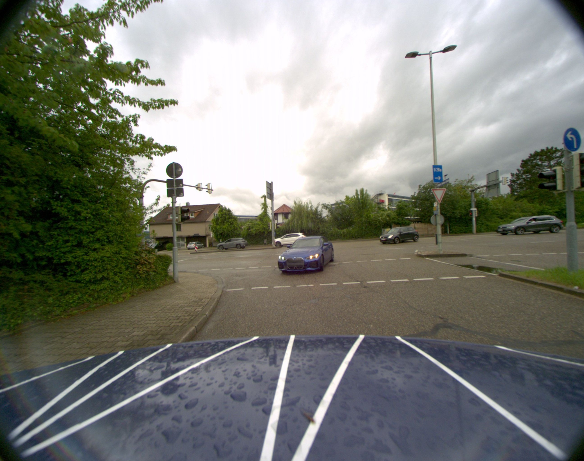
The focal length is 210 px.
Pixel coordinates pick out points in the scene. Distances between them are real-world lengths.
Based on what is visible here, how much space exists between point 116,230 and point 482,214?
40702 mm

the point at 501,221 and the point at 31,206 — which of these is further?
the point at 501,221

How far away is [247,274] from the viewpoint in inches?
376

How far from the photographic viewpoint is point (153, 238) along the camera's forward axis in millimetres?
6540

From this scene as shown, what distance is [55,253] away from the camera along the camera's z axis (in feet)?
13.2

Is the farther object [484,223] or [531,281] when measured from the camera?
[484,223]

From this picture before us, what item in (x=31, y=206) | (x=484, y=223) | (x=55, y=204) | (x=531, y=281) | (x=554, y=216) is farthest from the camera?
(x=554, y=216)

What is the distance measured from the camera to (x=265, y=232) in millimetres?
36999

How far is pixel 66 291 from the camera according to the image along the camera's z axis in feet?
13.1

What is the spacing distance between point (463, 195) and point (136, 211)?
4225cm

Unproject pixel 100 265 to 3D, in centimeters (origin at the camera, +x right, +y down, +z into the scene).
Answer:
(-422, 71, 449)

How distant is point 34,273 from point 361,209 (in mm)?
32560

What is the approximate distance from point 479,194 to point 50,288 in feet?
142

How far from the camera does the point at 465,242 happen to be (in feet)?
56.9

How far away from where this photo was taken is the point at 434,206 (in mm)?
29623

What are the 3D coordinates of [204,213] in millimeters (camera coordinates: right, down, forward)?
(-19914, -4424, 45789)

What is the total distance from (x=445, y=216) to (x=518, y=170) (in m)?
24.8

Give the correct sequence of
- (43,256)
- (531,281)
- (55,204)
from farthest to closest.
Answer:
(531,281), (55,204), (43,256)

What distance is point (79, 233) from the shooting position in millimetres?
4180

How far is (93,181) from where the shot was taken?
4709mm

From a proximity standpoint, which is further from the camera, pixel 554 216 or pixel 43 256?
pixel 554 216

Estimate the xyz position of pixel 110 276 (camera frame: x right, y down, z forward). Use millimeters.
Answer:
(-4320, 1041, 4860)

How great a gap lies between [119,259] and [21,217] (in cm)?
175
